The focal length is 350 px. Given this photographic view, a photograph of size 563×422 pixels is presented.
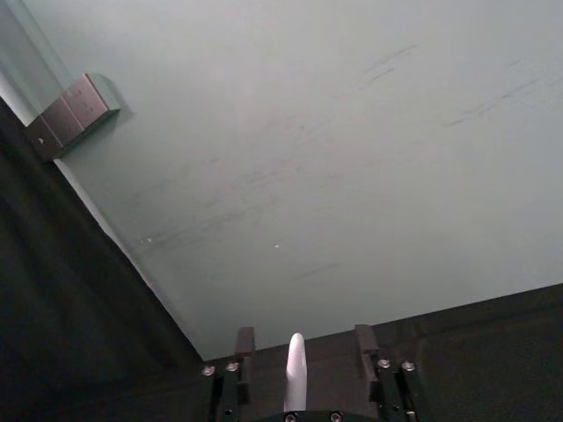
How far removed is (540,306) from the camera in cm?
34.1

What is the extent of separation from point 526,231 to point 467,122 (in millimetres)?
240

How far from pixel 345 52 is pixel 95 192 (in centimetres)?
70.7

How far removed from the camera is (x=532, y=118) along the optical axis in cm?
57.1

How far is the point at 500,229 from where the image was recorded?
65.6 centimetres

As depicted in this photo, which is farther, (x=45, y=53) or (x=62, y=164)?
(x=62, y=164)

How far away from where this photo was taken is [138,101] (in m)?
0.759

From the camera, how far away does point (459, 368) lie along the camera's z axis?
328mm

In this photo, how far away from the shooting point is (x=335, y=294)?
81.7cm

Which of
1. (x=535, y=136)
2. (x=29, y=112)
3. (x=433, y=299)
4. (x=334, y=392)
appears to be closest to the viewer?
(x=334, y=392)

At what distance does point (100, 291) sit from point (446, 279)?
0.846m

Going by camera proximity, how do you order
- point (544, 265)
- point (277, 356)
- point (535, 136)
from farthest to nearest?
point (544, 265), point (535, 136), point (277, 356)

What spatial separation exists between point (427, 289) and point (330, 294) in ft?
0.703

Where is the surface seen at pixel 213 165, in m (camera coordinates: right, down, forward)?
(-0.150, -0.102, 0.771)

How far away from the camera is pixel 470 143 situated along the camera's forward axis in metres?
0.612

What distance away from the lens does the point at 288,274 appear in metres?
0.833

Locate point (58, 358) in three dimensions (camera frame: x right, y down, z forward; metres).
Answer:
(-0.544, 0.359, 0.839)

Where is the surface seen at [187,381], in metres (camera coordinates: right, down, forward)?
(-0.145, 0.264, 0.535)

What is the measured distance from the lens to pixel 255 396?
43.3 centimetres

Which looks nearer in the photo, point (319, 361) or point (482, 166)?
point (319, 361)

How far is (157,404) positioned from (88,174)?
0.614m

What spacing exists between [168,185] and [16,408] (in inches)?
23.59

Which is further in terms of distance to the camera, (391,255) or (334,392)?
(391,255)
